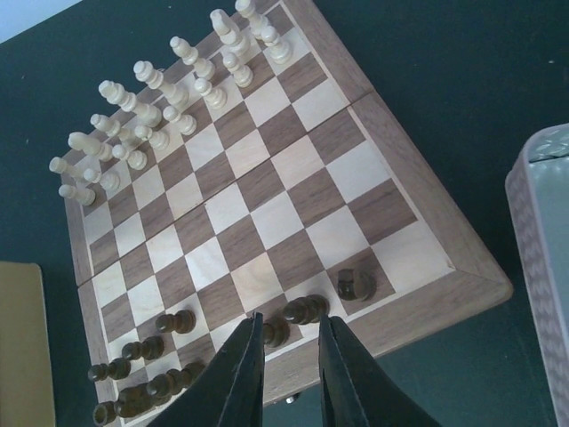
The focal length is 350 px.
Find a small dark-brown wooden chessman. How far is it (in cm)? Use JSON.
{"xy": [356, 285], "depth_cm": 17.0}
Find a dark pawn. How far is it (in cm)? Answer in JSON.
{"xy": [305, 310], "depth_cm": 17.6}
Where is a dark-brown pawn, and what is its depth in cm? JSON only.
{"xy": [151, 349], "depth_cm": 24.0}
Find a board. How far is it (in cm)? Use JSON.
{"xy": [299, 182], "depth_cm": 23.2}
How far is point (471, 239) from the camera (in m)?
0.182
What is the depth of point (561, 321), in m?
0.140
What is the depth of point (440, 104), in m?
0.229
